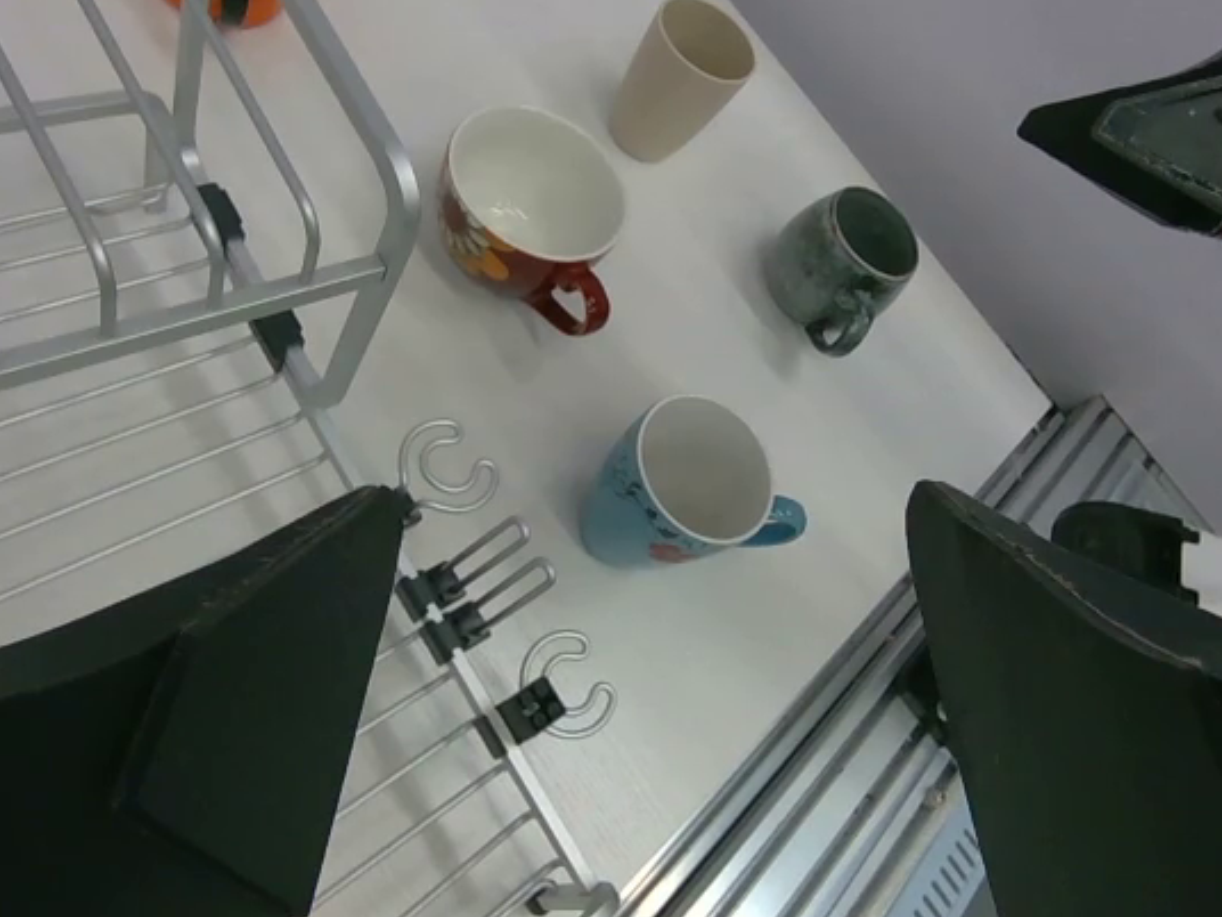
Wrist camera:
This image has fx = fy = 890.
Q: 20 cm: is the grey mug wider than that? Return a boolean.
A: False
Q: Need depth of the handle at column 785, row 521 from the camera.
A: 48.8 cm
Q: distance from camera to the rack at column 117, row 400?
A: 43.4 cm
